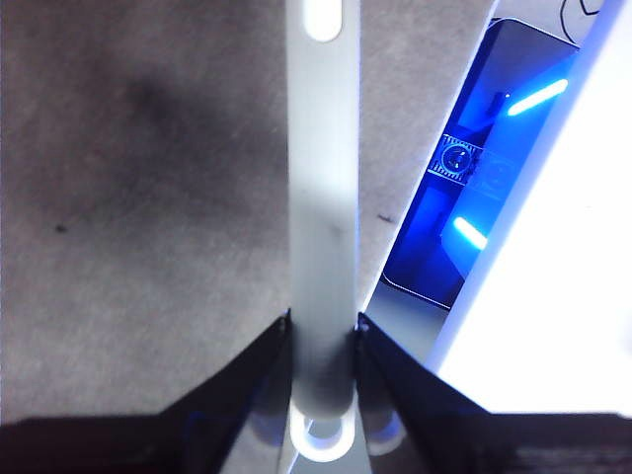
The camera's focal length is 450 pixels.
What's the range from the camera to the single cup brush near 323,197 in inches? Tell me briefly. Looks like 4 inches.
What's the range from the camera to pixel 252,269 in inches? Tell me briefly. Looks like 9 inches.
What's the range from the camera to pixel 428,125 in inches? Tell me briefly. Looks like 8 inches.
